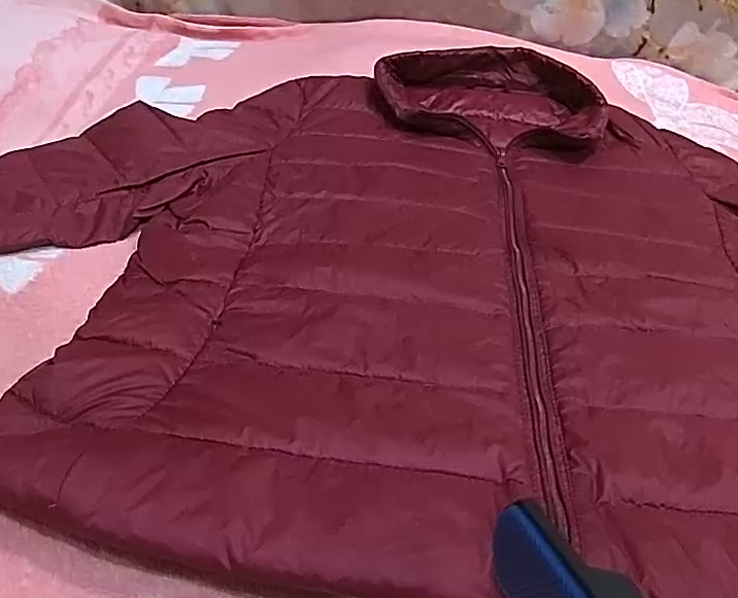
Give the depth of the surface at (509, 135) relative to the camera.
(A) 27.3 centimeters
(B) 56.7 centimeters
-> (B) 56.7 centimeters
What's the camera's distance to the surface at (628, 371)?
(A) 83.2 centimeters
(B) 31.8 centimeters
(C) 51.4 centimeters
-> (B) 31.8 centimeters
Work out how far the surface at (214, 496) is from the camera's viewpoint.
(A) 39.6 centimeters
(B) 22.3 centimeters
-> (B) 22.3 centimeters
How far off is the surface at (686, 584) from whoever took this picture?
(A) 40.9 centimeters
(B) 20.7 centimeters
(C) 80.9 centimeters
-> (B) 20.7 centimeters
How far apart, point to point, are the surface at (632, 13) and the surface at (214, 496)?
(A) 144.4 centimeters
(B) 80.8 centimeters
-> (B) 80.8 centimeters
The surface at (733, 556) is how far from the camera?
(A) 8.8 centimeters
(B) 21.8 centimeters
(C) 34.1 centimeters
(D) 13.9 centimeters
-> (B) 21.8 centimeters
